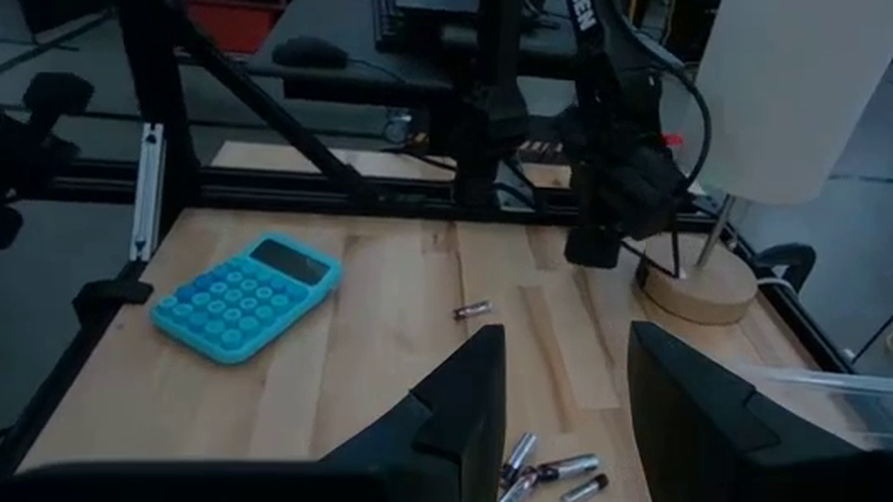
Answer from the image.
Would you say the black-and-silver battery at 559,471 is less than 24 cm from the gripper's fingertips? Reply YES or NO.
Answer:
NO
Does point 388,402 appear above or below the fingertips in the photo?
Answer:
below
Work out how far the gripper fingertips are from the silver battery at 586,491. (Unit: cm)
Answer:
~36.5 cm
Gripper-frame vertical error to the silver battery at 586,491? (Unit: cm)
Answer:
down by 27.1 cm
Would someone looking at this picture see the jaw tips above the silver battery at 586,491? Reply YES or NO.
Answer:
YES
